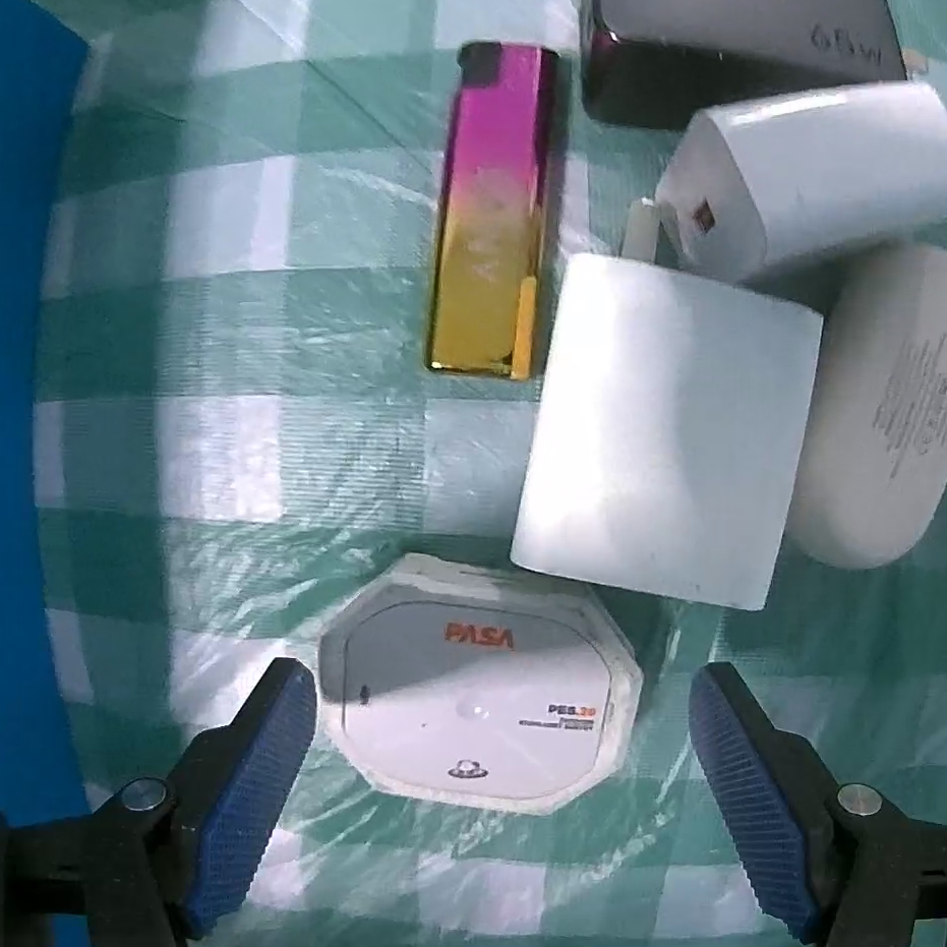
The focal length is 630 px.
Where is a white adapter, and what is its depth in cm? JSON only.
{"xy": [823, 174], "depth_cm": 8.0}
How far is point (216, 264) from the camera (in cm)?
13.4
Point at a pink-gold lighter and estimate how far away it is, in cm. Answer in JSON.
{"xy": [497, 210], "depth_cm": 12.1}
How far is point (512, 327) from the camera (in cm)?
12.5
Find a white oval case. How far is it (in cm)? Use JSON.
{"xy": [899, 408], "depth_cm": 10.5}
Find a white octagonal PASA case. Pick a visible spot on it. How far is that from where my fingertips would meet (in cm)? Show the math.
Where the fingertips would meet: at (506, 682), depth ≈ 12.9 cm
White octagonal PASA case: at (482, 698), depth ≈ 12.4 cm
Forward = object depth − fingertip depth = 12.4 − 12.9 = -0.5 cm
Right of the fingertips ≈ -0.5 cm
Down from the fingertips ≈ 0.2 cm
Distance = √(forward² + right² + down²) = √((-0.5)² + (-0.5)² + 0.2²) = 0.7 cm
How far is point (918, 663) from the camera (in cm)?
13.7
